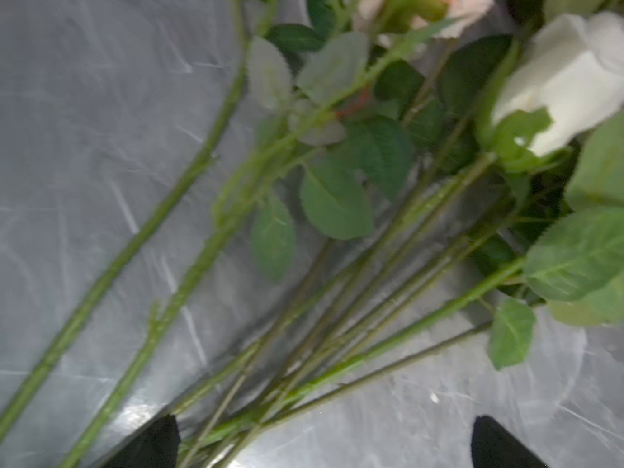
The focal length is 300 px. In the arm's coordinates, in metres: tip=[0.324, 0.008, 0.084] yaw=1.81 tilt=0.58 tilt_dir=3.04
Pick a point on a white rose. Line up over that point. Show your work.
White rose: at (578, 78)
Where the gripper would land: (296, 374)
Gap right in the image ≈ 0.102 m
Gap up in the image ≈ 0.119 m
Image right, in the arm's axes = (cos(yaw), sin(yaw)) = (cos(1.81), sin(1.81)) = (-0.237, 0.972)
Image up, in the arm's axes = (-sin(yaw), cos(yaw)) = (-0.972, -0.237)
Move = gap right * image right + gap up * image up = 0.102 * (-0.237, 0.972) + 0.119 * (-0.972, -0.237) = (-0.140, 0.071) m
Target = tip + move = (0.324, 0.008) + (-0.140, 0.071) = (0.184, 0.079) m
Length of the move = sqrt((-0.140)^2 + 0.071^2) = 0.157 m
Already lined up (within 0.02 m)? 0.157 >= 0.02, so no
